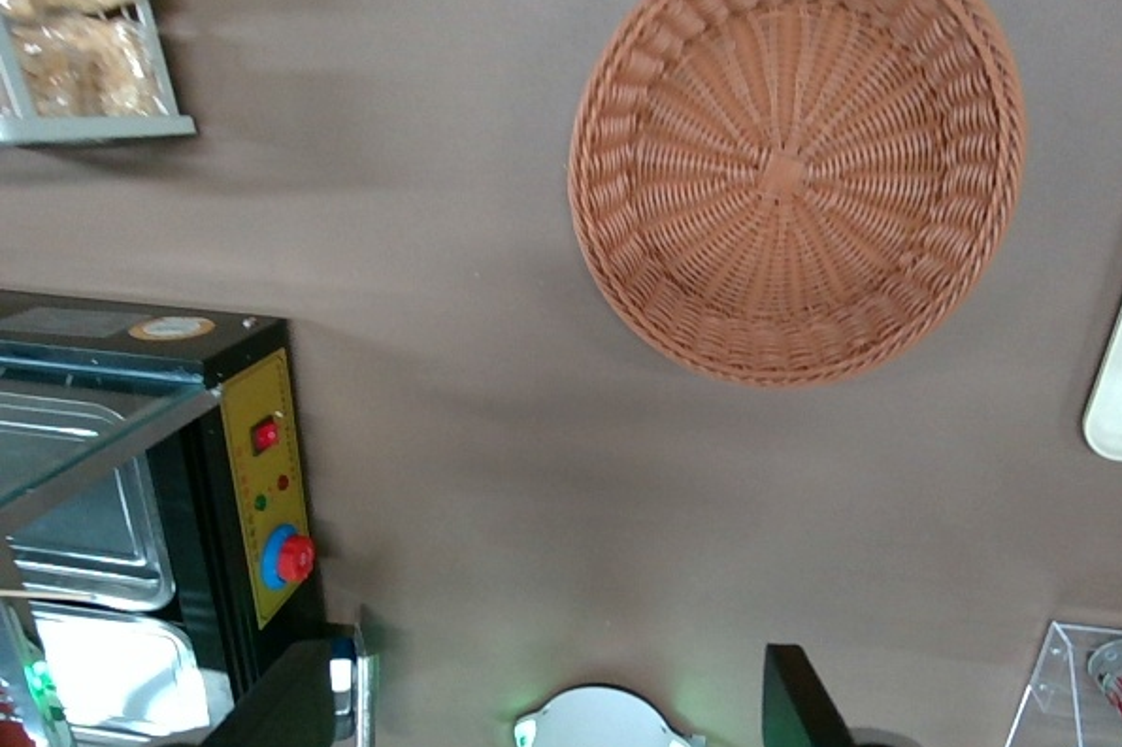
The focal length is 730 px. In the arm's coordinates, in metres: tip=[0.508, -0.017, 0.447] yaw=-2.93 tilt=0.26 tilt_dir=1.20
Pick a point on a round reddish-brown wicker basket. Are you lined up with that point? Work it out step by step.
Round reddish-brown wicker basket: pixel (798, 148)
Going straight down, the gripper lands at: (671, 280)
Gap right in the image ≈ 0.087 m
Gap up in the image ≈ 0.096 m
Image right, in the arm's axes = (cos(yaw), sin(yaw)) = (cos(-2.93), sin(-2.93)) = (-0.978, -0.210)
Image up, in the arm's axes = (-sin(yaw), cos(yaw)) = (0.210, -0.978)
Move = gap right * image right + gap up * image up = 0.087 * (-0.978, -0.210) + 0.096 * (0.210, -0.978) = (-0.065, -0.112) m
New position = tip + move = (0.508, -0.017) + (-0.065, -0.112) = (0.443, -0.129) m
Distance to move = sqrt((-0.065)^2 + (-0.112)^2) = 0.129 m
Lined up (within 0.02 m)? 0.129 >= 0.02, so no
